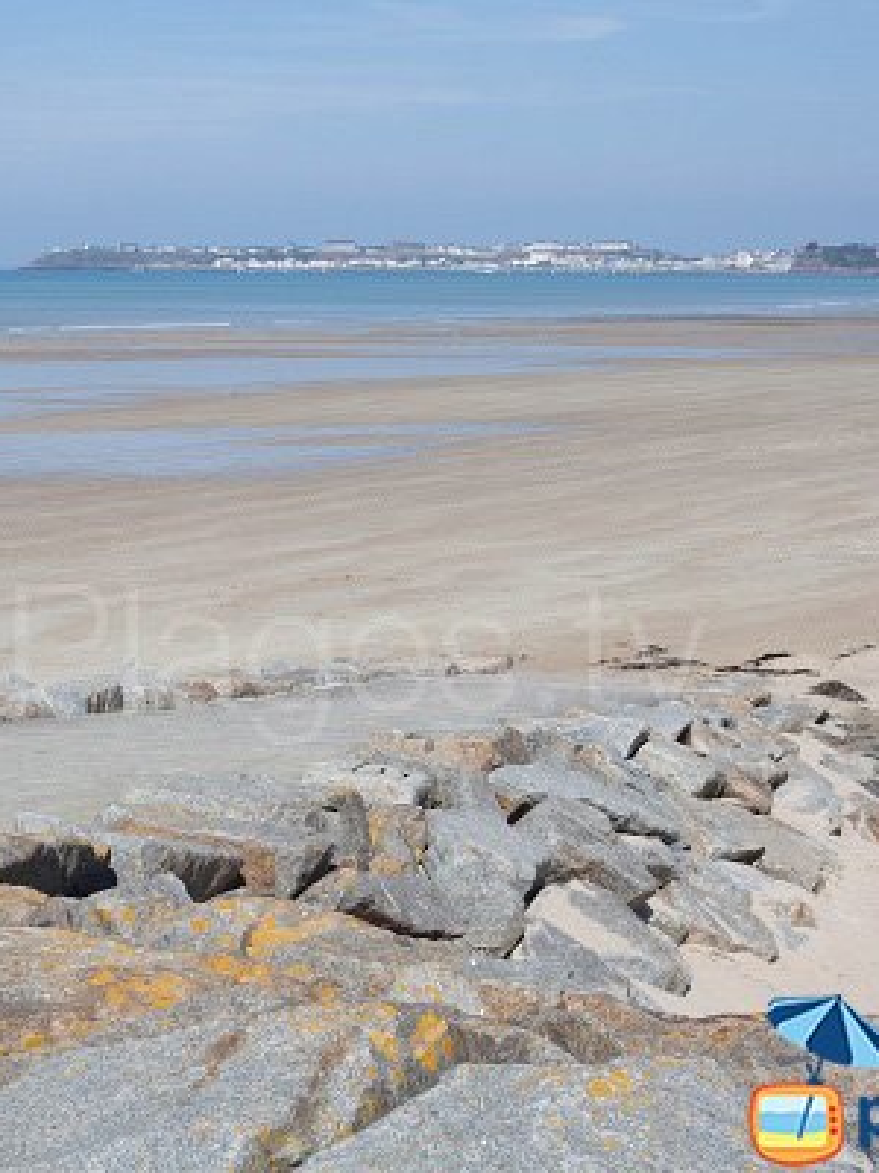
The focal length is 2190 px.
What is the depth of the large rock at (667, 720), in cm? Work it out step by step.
Opposite edges: (632, 709), (695, 722)
Physical span ≈ 34.5 cm
Apparent span = sqrt((695 - 632)^2 + (722 - 709)^2) = 64 px
Depth = focal length * physical span / apparent span = 2190 * 34.5 / 64 = 1180.5 cm
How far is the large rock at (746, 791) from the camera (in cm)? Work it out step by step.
Opposite edges: (723, 779), (772, 804)
Physical span ≈ 28.1 cm
Apparent span = sqrt((772 - 723)^2 + (804 - 779)^2) = 55 px
Depth = focal length * physical span / apparent span = 2190 * 28.1 / 55 = 1118.9 cm
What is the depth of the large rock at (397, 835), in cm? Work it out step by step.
Opposite edges: (395, 805), (395, 873)
Physical span ≈ 26.9 cm
Apparent span = 873 - 805 = 68 px
Depth = focal length * physical span / apparent span = 2190 * 26.9 / 68 = 866.3 cm
